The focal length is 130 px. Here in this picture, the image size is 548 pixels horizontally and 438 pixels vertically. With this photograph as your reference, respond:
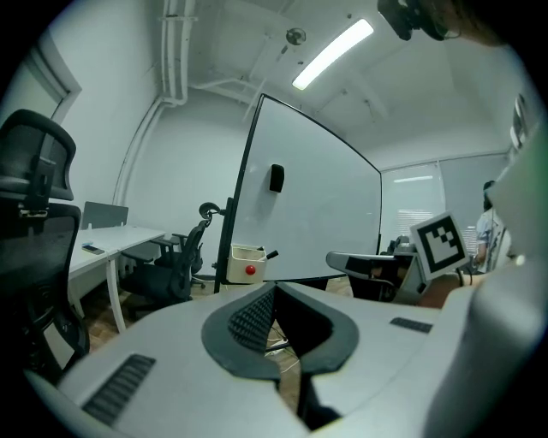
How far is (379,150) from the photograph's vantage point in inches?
81.33

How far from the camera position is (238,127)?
207.0 centimetres

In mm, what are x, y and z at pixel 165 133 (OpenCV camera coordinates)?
(-1737, -1370, 1484)

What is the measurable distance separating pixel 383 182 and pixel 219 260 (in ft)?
9.755

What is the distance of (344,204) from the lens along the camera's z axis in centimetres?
72.2

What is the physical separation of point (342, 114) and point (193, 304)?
350.8 centimetres

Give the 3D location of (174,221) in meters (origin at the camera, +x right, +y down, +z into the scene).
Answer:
(-1.506, 0.033, 1.673)

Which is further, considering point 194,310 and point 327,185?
point 327,185

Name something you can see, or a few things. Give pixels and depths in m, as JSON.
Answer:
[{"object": "whiteboard", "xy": [317, 205], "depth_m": 0.625}]

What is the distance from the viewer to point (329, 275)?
0.670 m

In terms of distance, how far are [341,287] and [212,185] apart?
10.079 feet

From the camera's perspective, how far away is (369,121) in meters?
2.070

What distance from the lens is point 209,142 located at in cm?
185.3

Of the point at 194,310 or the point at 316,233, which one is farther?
the point at 316,233

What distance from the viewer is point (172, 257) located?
4.055 feet

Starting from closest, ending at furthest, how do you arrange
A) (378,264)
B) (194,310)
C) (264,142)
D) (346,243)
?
(194,310), (378,264), (264,142), (346,243)

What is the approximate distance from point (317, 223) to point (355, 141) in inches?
126.95

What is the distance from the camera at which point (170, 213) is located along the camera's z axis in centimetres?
164.1
